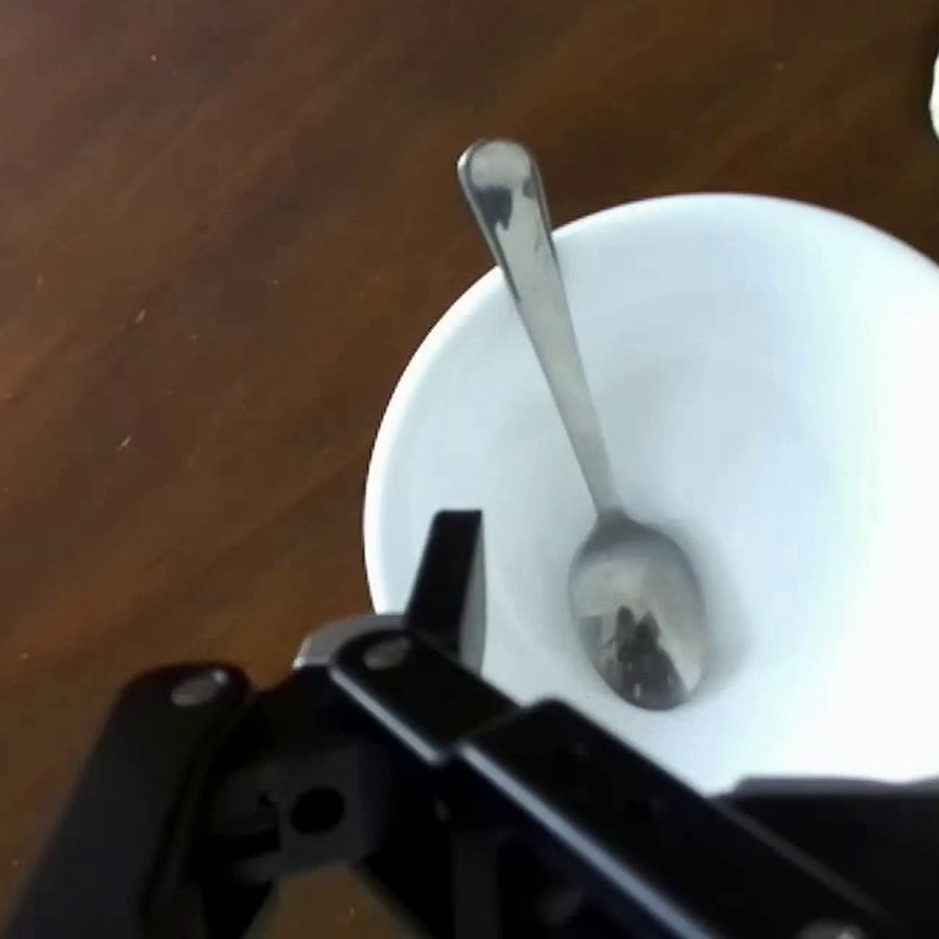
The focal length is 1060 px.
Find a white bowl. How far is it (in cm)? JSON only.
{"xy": [819, 402], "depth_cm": 21.2}
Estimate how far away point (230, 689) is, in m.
0.11
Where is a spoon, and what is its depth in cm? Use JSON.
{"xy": [633, 590], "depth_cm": 22.7}
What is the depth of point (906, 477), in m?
0.21
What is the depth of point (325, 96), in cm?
22.5
